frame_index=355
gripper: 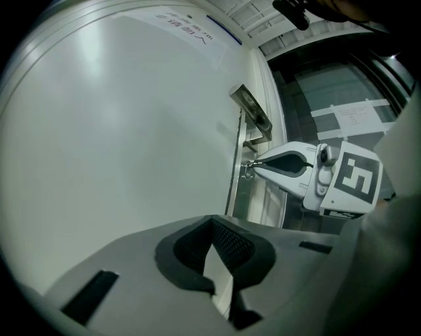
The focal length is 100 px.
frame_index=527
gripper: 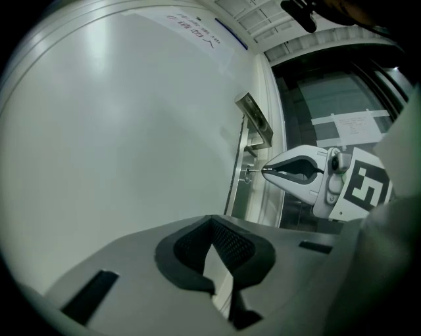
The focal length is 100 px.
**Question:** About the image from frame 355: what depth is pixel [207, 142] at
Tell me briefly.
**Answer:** From the lens, pixel [207, 142] is about 16 cm away.

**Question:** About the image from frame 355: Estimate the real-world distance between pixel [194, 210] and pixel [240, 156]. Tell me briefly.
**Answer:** Between pixel [194, 210] and pixel [240, 156], the distance is 13 cm.

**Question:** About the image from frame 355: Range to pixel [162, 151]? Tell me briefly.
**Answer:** The depth of pixel [162, 151] is 11 cm.

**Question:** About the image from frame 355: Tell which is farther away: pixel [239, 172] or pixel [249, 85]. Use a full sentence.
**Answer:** Of the pair pixel [239, 172] and pixel [249, 85], the one farther out is pixel [249, 85].

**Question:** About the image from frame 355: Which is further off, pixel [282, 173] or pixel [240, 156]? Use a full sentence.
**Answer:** Looking at pixel [282, 173] and pixel [240, 156], the one further back is pixel [240, 156].

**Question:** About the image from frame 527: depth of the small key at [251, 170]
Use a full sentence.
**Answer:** The camera is separated from the small key at [251, 170] by 22 cm.

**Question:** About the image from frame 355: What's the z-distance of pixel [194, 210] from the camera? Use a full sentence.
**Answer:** From the look of it, pixel [194, 210] is 13 cm from the camera.

